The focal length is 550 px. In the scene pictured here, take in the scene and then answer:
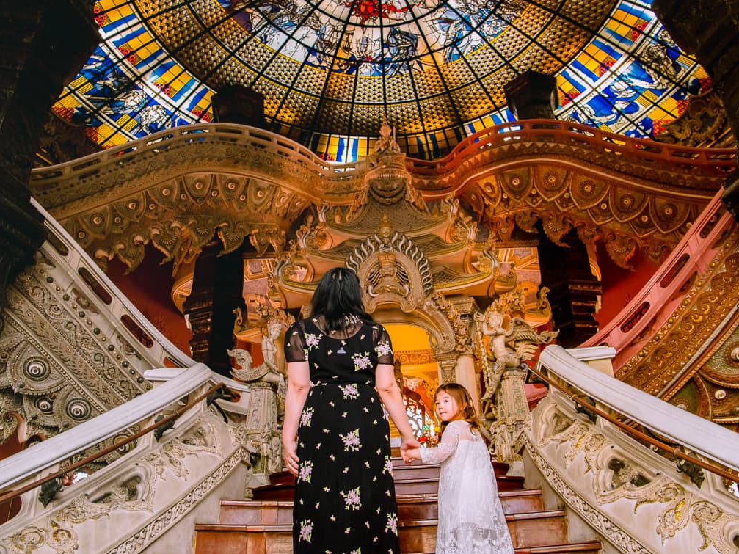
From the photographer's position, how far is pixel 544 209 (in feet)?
34.1

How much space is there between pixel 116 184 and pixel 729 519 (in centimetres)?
917

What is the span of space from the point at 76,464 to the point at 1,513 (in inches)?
62.3

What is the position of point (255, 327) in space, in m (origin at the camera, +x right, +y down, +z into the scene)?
(-1.62, 0.73, 7.95)

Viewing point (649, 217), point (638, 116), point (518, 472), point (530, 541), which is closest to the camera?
point (530, 541)

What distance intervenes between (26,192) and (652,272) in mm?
11831

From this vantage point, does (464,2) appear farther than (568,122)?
Yes

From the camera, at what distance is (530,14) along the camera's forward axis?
12.7 m

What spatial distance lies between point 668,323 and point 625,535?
3931 millimetres

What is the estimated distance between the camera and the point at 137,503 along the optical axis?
9.62ft

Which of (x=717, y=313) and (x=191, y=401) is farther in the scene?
(x=717, y=313)

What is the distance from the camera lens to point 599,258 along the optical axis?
13.4m

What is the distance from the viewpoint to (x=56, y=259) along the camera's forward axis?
521cm

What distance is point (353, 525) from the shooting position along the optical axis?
2229mm

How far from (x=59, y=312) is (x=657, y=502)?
490cm

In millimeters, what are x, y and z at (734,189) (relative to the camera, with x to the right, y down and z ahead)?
(3467, -829, 5134)

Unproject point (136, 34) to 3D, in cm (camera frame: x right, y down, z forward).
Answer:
(-487, -506, 1173)

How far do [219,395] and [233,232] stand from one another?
614 centimetres

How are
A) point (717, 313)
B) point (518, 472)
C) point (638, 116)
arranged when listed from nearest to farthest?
point (518, 472), point (717, 313), point (638, 116)

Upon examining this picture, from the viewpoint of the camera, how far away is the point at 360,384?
2453 mm

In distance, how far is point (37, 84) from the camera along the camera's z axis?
5.63m

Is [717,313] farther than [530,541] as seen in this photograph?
Yes

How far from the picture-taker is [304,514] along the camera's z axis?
2.26 m
